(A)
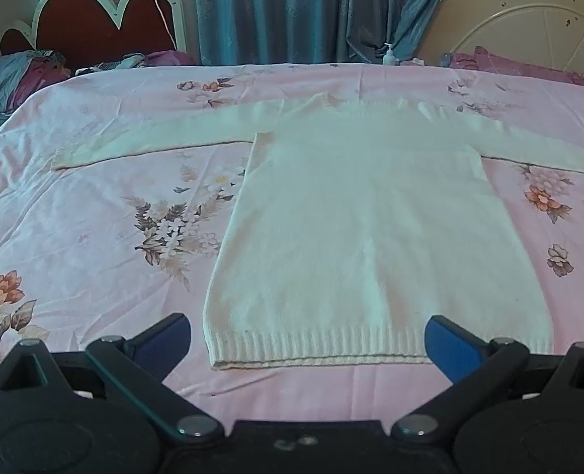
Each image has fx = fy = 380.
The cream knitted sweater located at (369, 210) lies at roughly 467mm from the camera.
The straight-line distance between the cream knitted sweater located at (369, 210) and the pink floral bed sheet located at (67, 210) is 435mm.
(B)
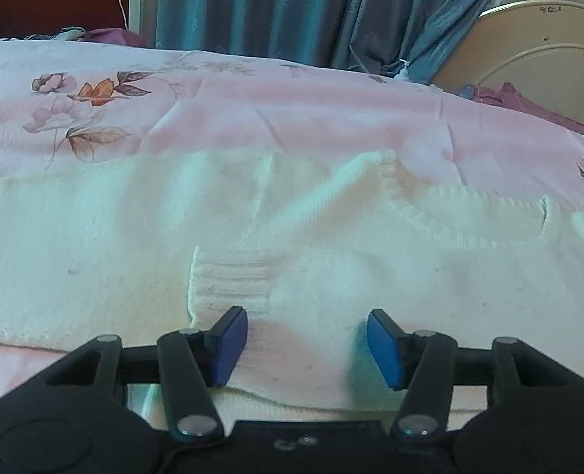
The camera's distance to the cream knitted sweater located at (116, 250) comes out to 175mm.
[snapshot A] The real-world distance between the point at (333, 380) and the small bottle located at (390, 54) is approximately 1716mm.
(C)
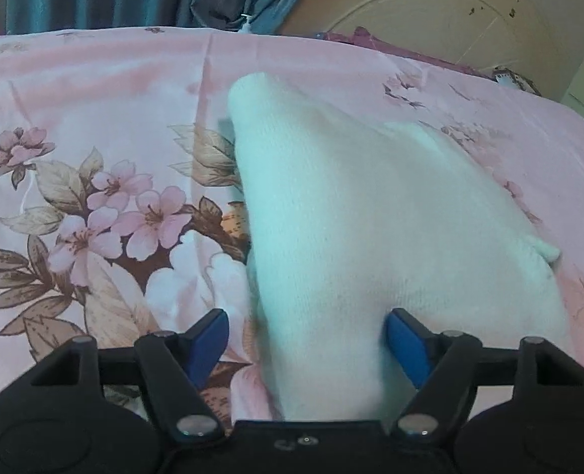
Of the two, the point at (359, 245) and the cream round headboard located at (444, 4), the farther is the cream round headboard located at (444, 4).
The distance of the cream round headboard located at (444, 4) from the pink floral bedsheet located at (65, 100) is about 1775mm.
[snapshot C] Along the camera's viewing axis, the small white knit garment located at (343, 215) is 170mm out.
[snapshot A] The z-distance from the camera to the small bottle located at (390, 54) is 1627mm.
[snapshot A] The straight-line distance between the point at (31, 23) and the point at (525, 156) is 2641mm.
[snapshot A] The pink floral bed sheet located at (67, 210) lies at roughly 489mm from the camera.
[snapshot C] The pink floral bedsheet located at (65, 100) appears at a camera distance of 240mm.
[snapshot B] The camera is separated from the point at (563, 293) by 195mm.
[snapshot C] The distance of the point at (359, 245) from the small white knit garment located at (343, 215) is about 16mm.
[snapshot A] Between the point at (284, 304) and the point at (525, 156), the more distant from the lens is the point at (525, 156).
